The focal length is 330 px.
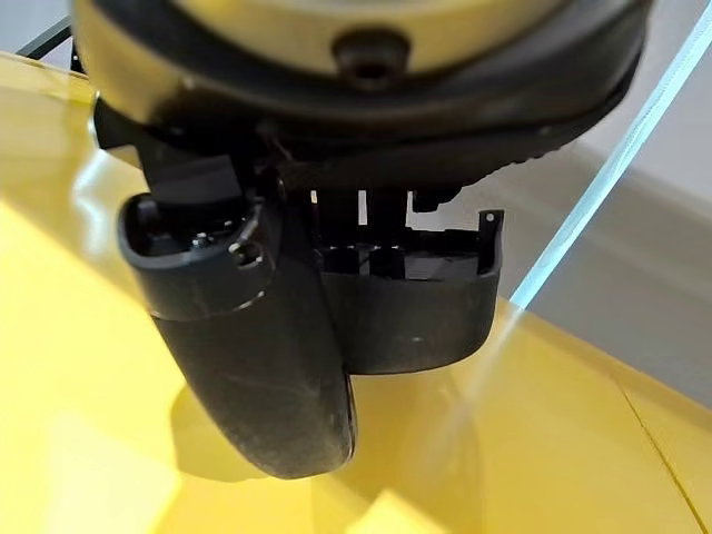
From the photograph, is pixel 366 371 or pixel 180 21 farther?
pixel 366 371

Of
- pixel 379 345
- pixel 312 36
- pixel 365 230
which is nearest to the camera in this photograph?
pixel 312 36

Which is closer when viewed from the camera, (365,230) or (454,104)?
(454,104)

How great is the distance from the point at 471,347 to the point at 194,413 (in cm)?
10.2

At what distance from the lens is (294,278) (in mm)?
64

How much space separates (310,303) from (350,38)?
0.04 m

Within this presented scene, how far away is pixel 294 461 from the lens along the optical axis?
0.269 feet

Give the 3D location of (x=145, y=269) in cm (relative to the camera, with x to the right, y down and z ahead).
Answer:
(-3.4, -0.1, 5.4)

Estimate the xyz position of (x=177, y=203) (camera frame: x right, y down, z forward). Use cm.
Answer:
(-3.1, -1.3, 5.8)

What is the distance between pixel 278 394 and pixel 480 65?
6.8 cm

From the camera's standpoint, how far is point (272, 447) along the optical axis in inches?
3.09

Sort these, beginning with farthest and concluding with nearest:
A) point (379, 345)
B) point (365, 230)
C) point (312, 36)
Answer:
point (365, 230), point (379, 345), point (312, 36)

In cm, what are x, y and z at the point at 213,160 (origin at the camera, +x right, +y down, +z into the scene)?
(-2.5, -2.1, 5.9)

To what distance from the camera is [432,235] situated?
12.7 cm

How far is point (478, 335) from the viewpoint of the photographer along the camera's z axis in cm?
9.8

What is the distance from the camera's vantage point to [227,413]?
0.07m

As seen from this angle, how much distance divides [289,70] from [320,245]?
90 mm

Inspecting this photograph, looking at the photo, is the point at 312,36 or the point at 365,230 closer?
the point at 312,36

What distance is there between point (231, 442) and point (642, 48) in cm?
11.2

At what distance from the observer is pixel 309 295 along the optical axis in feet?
0.22

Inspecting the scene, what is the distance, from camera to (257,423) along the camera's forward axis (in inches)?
2.90

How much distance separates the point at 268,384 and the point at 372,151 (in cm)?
5.0

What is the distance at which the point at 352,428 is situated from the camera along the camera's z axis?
0.09 meters
